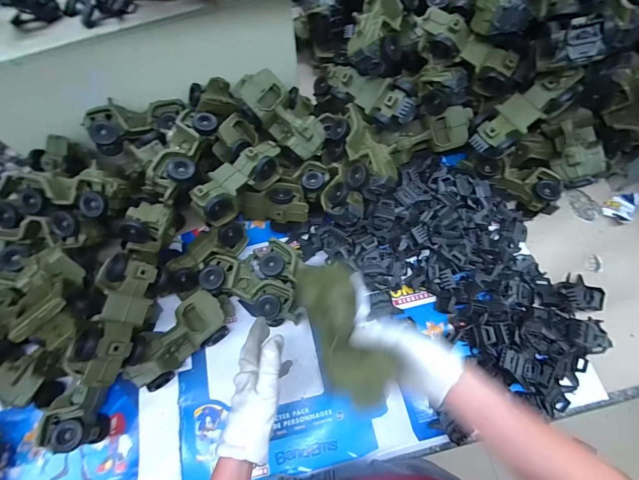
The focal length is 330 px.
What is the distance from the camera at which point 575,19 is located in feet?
1.585

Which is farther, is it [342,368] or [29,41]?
[29,41]

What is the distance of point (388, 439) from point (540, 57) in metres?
0.669

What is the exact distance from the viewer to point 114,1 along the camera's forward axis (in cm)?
53.7

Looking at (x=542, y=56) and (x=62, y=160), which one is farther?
(x=62, y=160)

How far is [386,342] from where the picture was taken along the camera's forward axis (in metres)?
0.370

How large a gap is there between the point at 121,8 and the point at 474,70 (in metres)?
0.605

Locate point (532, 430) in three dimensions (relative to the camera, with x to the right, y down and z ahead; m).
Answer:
(0.210, 0.187, 0.322)

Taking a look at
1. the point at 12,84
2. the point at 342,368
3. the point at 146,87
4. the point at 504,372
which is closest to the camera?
the point at 342,368

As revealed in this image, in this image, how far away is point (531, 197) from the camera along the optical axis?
62.6 centimetres

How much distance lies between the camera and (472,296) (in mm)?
589

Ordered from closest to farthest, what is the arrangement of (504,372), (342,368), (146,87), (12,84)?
(342,368) < (504,372) < (12,84) < (146,87)

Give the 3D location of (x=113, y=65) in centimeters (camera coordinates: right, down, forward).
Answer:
(-42.5, -36.0, 67.2)

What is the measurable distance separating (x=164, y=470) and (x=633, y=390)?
0.765 meters

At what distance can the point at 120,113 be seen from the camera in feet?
2.023

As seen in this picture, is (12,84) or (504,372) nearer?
(504,372)

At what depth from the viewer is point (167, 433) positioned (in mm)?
538

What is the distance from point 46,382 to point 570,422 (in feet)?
4.992

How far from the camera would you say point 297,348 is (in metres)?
0.572

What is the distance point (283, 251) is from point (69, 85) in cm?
53.0

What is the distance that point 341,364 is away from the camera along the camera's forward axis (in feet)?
1.231

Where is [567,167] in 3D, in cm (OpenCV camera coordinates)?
(45.7, -13.3, 60.1)

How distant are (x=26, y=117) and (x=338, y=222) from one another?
61.9cm
